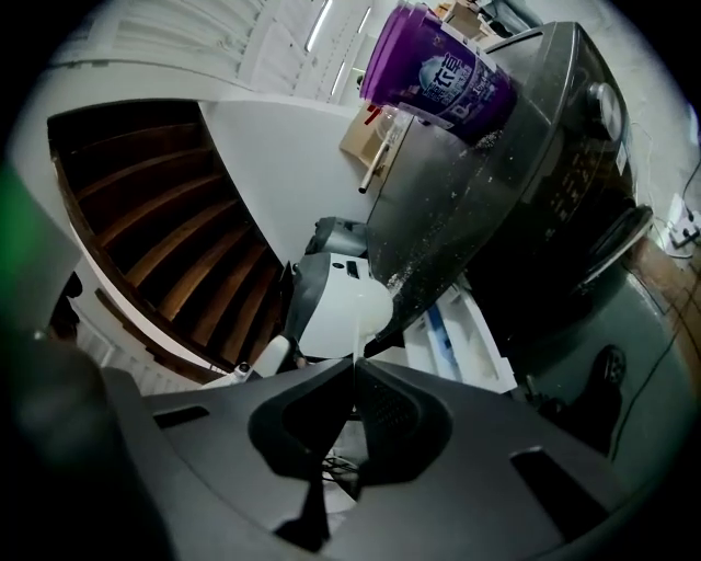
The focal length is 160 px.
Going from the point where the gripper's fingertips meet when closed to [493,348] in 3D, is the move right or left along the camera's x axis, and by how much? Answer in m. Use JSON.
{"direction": "right", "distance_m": 0.166}

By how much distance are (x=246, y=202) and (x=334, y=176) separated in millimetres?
886

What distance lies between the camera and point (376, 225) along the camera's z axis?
538mm

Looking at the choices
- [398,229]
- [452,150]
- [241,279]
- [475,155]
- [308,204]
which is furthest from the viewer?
[308,204]

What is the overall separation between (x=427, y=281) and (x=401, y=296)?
0.069m

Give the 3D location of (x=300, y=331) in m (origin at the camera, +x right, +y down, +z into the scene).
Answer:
(-0.187, 0.185, 0.545)

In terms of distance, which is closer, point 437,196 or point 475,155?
point 475,155

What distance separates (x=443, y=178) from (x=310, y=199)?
1457mm

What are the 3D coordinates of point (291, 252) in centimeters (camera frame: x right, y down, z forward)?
(-71.3, -28.9, 180.4)

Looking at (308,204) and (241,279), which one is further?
(308,204)

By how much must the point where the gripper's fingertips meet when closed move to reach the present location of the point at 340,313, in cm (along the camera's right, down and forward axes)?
(-4.3, 7.0, 45.1)

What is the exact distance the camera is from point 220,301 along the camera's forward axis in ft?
3.506

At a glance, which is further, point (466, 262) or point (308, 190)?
point (308, 190)

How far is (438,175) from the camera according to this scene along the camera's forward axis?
0.776 ft

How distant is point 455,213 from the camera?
18.8 centimetres

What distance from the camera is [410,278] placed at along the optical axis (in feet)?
0.869

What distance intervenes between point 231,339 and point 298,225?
3.980ft

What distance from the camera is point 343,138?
111.7 cm

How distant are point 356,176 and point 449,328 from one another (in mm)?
1489

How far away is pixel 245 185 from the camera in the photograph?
1.266 meters

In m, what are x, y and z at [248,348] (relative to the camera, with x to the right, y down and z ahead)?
(-0.977, 0.651, 1.302)

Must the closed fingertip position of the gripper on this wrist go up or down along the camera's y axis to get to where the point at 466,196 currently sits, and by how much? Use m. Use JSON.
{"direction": "up", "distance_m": 0.154}

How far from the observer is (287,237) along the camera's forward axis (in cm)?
167.1

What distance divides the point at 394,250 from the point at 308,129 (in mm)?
1422

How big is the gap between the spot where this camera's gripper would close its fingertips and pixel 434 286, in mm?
152

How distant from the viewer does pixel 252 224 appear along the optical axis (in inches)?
59.70

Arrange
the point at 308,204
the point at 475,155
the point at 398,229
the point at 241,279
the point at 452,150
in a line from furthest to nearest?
the point at 308,204 → the point at 241,279 → the point at 398,229 → the point at 452,150 → the point at 475,155
